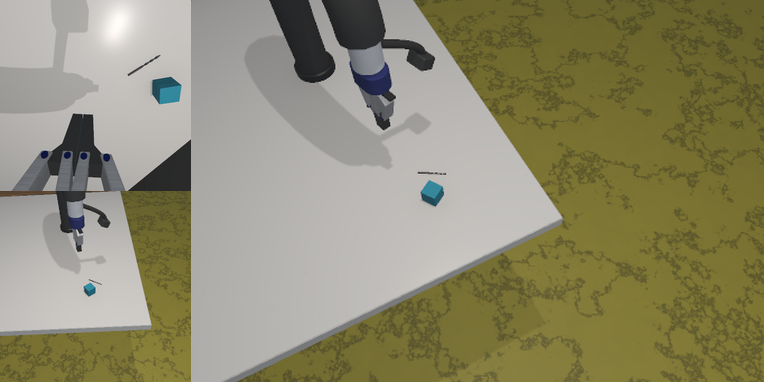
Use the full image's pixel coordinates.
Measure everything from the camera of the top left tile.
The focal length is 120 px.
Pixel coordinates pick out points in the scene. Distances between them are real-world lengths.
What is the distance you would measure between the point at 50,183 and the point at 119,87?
1.432ft

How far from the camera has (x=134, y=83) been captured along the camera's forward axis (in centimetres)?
21.3

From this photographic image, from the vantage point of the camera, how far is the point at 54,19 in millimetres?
160

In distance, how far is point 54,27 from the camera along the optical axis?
0.544ft

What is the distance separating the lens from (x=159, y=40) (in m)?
0.17

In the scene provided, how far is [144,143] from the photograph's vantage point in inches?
11.97

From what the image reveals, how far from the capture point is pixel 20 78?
8.46 inches

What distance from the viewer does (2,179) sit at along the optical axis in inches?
17.06

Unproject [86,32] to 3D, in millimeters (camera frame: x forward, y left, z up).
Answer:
(169, 13, 94)

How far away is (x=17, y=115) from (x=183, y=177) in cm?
79.8

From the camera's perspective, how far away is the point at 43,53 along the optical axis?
0.19m

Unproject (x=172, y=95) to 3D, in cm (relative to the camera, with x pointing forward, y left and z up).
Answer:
(18.9, -12.2, 0.1)
